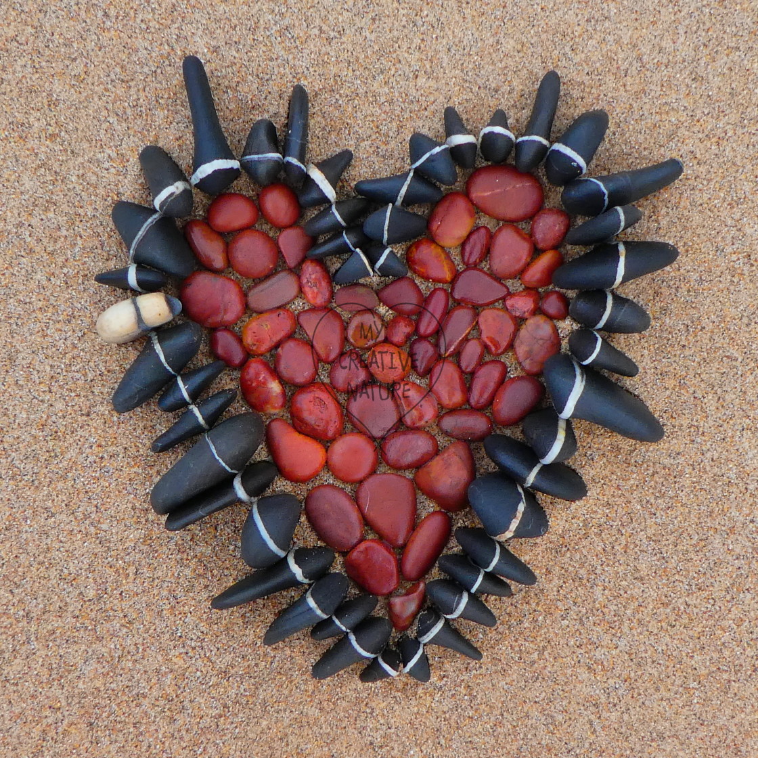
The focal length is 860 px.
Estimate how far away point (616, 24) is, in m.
0.370
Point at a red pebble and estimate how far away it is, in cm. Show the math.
Position in the image: (388, 506)
Opposite edges: (375, 474), (403, 544)
Apparent span = √((403 - 375)² + (544 - 474)²) = 75 px
True span ≈ 3.3 cm
Distance from the camera = focal length × true span / apparent span = 860 × 3.3 / 75 = 37.8 cm
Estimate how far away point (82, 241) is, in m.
0.366
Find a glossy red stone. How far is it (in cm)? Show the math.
Position in the image: (212, 299)
Opposite edges: (181, 288), (244, 311)
Apparent span = √((244 - 181)² + (311 - 288)²) = 67 px
True span ≈ 2.9 cm
Distance from the camera = focal length × true span / apparent span = 860 × 2.9 / 67 = 37.2 cm
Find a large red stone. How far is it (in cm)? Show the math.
Position in the image: (505, 193)
Opposite edges: (466, 183), (541, 202)
Apparent span = √((541 - 466)² + (202 - 183)²) = 77 px
True span ≈ 3.3 cm
Distance from the camera = focal length × true span / apparent span = 860 × 3.3 / 77 = 36.9 cm
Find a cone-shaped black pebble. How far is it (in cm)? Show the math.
Position in the image: (208, 134)
Opposite edges: (191, 55), (218, 193)
Apparent span = √((218 - 191)² + (193 - 55)²) = 141 px
True span ≈ 5.8 cm
Distance from the camera = focal length × true span / apparent span = 860 × 5.8 / 141 = 35.4 cm
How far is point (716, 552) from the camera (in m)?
0.370
